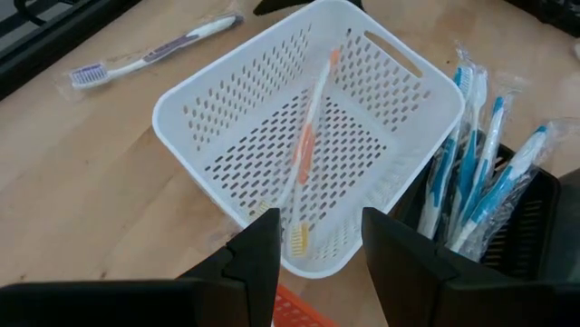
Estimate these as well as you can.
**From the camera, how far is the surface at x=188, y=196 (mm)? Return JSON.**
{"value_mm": 243}

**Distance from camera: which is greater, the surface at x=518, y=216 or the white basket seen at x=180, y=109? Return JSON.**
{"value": "surface at x=518, y=216"}

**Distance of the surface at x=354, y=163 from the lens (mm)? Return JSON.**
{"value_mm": 281}

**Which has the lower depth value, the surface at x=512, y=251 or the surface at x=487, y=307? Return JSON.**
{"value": "surface at x=487, y=307"}

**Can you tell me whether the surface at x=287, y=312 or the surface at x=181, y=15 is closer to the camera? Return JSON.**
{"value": "surface at x=287, y=312"}

